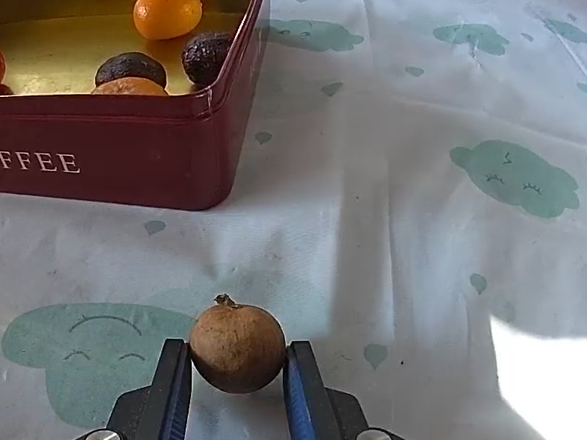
> For a grab at the centre of this view, which way would the grab be too far relative to the dark wrinkled fruit at column 124, row 66, right or left?
right
> If the goal is to get the orange at column 169, row 8 nearer the photo's vertical midline, should I tap its left or right side?
left
> Were the two exactly the same model, which would appear tinier in this gripper's view, the dark wrinkled fruit at column 124, row 66 or the round brown fruit at column 236, row 341?
the dark wrinkled fruit
> Sorting objects by depth in ascending order, with depth measured from the camera, which comes first, the orange at column 169, row 8 or the round brown fruit at column 236, row 341?
the round brown fruit
> If this photo were turned upside down, would the round brown fruit at column 236, row 341 show up to the left or right of the dark wrinkled fruit at column 124, row 66?
left
> To shove the orange at column 169, row 8 toward the middle of the image, which side of it do you press on, left or right?
left
